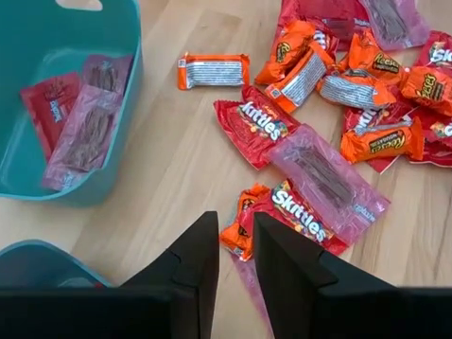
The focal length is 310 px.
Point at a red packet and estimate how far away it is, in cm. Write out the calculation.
Location: (256, 123)
Edges: (222, 100), (275, 143)
Size in the image = √((275 − 222)² + (143 − 100)²) = 68 px
Actual size ≈ 6.9 cm
Depth = focal length × actual size ÷ size in the image = 310 × 6.9 ÷ 68 = 31.5 cm
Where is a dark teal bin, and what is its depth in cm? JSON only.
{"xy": [29, 43], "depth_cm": 32.0}
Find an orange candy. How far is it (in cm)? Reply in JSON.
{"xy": [380, 141], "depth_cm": 28.2}
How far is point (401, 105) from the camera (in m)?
0.302
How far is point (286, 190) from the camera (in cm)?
27.9
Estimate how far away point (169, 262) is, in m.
0.067
